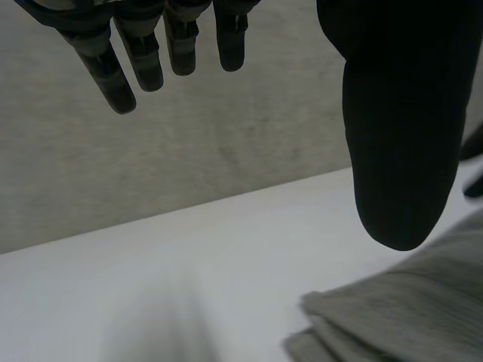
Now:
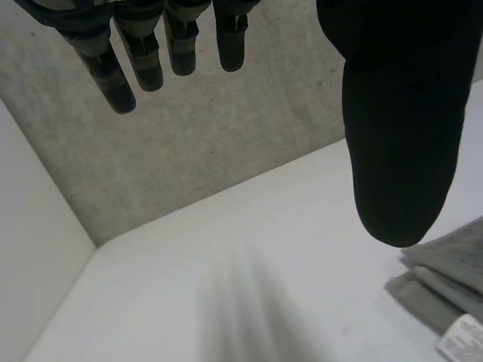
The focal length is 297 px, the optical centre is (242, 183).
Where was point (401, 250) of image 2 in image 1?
[305, 303]
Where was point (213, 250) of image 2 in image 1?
[96, 287]
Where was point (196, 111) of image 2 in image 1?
[116, 129]
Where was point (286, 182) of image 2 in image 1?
[200, 221]
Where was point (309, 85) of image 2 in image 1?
[239, 129]
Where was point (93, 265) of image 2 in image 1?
out of view
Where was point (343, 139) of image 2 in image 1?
[265, 188]
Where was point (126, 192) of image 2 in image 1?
[5, 206]
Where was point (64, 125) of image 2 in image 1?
out of view
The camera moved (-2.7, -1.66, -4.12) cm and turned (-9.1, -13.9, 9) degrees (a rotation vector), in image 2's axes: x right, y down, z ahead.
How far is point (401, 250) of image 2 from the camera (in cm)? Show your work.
Match in image 1: (305, 303)
Lens distortion: small
With the camera's turn undone = (305, 303) rotated by (9.1, 13.9, -9) degrees = (396, 242)
Shift in y = 242 - 250 = -8 px, too small to triangulate
Depth by eye ≈ 30.9 cm
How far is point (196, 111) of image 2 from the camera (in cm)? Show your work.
Match in image 1: (116, 129)
Lens distortion: small
With the camera's turn undone = (116, 129) rotated by (9.1, 13.9, -9) degrees = (181, 99)
Shift in x = 181 - 196 = -15 px
Pixels from centre = 181 - 242 = -61 px
Depth = (focal length · move right - pixels from centre · move ahead) / shift = (297 · (-2.7) - (-61) · (-4.12)) / (-15) = (-801.9 - 251.32) / (-15) = -1053.22 / (-15) = 70.2 cm
